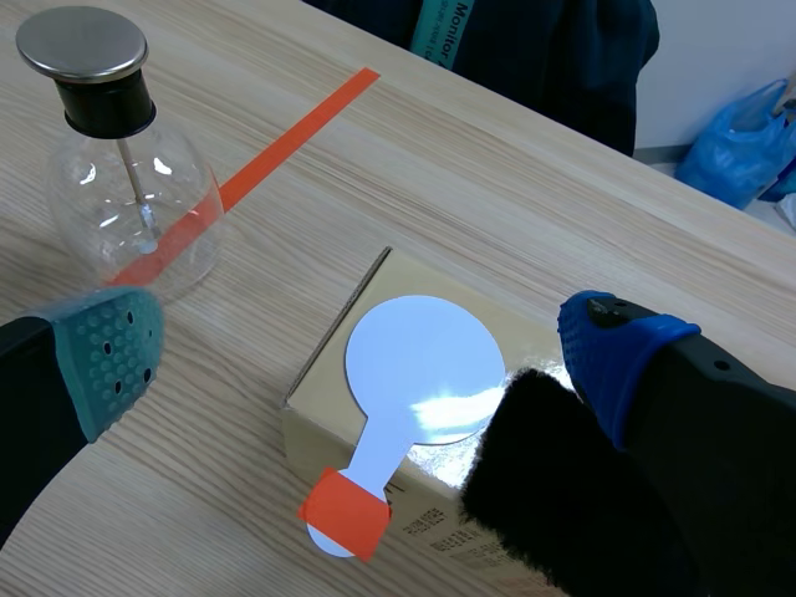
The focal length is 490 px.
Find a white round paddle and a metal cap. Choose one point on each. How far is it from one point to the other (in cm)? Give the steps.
White round paddle: at (423, 367), depth ≈ 21.0 cm
Metal cap: at (81, 40), depth ≈ 21.0 cm
Difference across the image ≈ 20.7 cm
Depth difference = 21.0 − 21.0 = 0.0 cm
Distance = √(difference across the image² + depth difference²) = √(20.7² + 0.0²) = 20.7 cm
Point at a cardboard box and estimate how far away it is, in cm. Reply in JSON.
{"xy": [305, 448], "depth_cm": 22.1}
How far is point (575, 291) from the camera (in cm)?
38.5
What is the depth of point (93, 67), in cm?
20.3
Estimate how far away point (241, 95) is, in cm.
44.2
